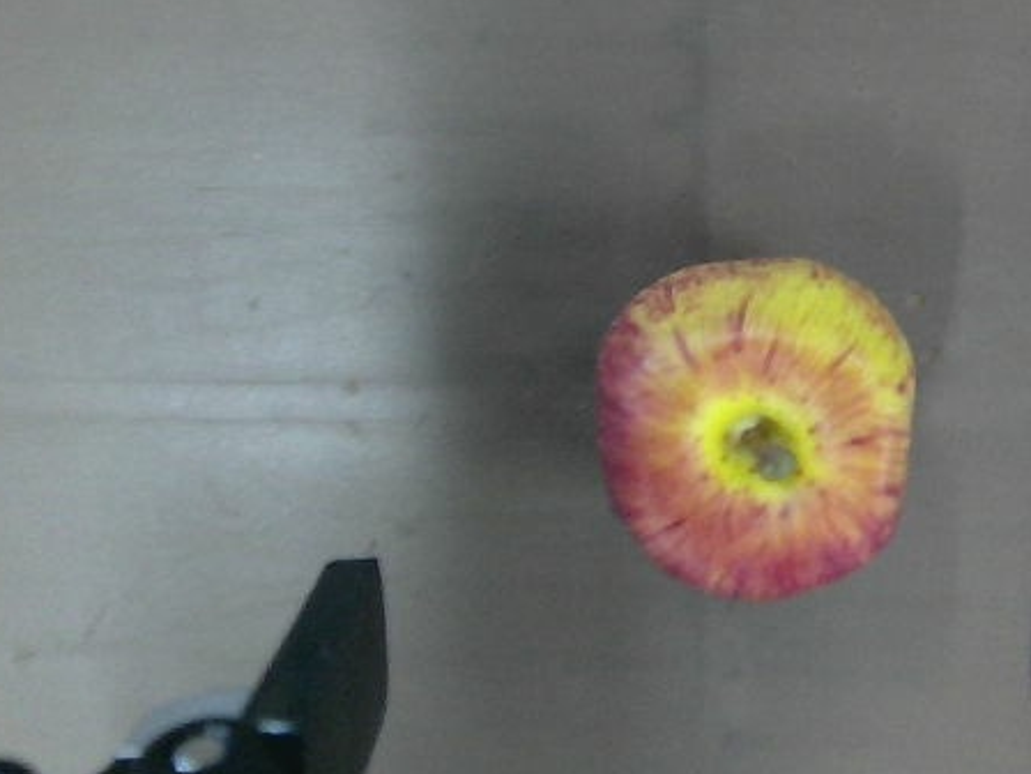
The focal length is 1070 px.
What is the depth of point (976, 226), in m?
0.251
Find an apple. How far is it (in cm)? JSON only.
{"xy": [755, 376], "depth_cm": 19.7}
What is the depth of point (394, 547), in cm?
27.1
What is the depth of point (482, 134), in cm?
25.3
